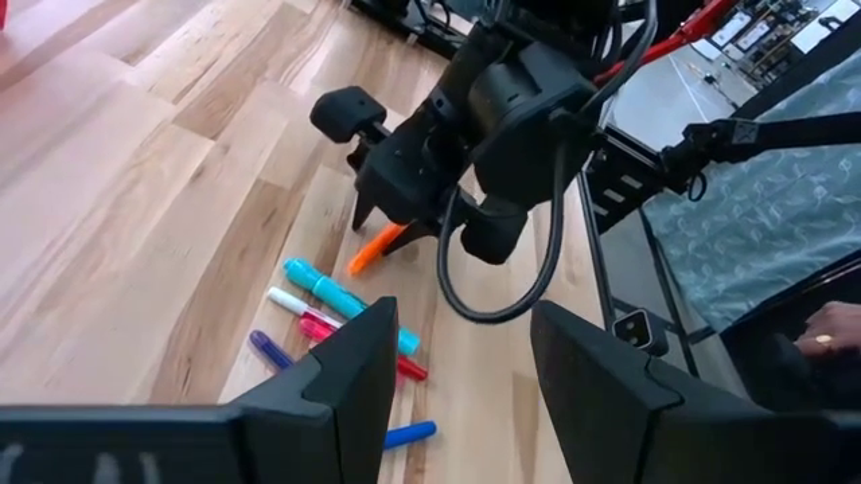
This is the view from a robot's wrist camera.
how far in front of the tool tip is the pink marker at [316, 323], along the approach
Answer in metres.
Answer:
0.190 metres
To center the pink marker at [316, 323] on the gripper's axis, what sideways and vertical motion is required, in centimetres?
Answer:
left: 9.8 centimetres, down: 11.0 centimetres
